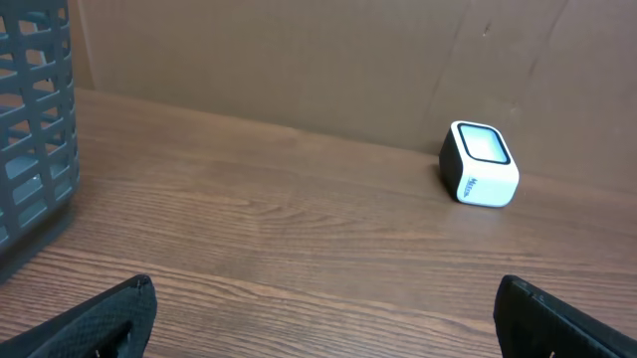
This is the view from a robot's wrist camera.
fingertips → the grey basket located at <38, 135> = 26.4 centimetres
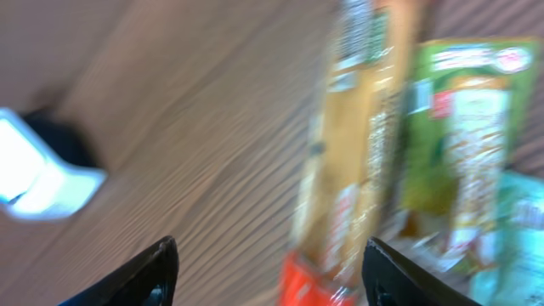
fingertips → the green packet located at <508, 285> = 16.2 centimetres
